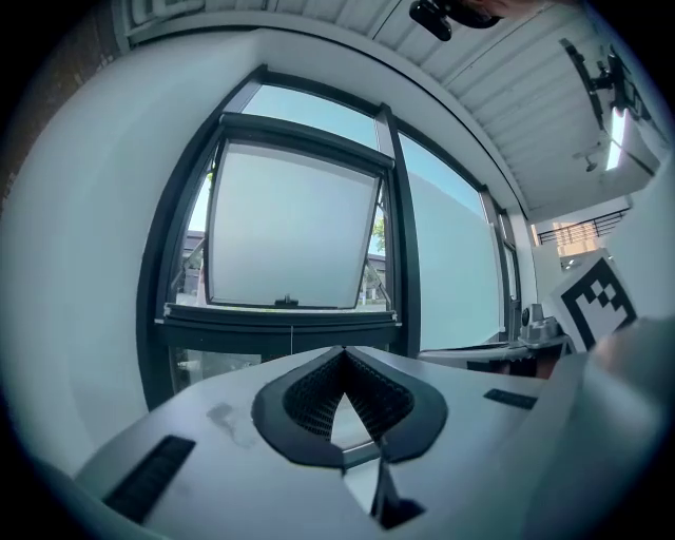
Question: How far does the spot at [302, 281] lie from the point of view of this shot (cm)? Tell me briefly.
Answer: Estimated at 79.7 cm.

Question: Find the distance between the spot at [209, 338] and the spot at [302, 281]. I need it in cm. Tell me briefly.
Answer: Straight line: 49.6 cm.

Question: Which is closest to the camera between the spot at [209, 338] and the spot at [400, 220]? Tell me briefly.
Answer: The spot at [209, 338] is closer to the camera.

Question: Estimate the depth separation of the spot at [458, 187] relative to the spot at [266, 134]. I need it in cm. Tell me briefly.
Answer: Looks like 75.1 cm.

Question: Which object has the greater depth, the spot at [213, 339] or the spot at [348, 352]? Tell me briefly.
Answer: The spot at [213, 339], I'd say.

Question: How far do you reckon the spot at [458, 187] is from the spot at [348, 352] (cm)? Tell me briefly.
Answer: 185.2 cm or so.

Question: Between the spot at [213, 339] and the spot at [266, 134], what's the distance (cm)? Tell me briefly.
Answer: They're about 77.3 cm apart.

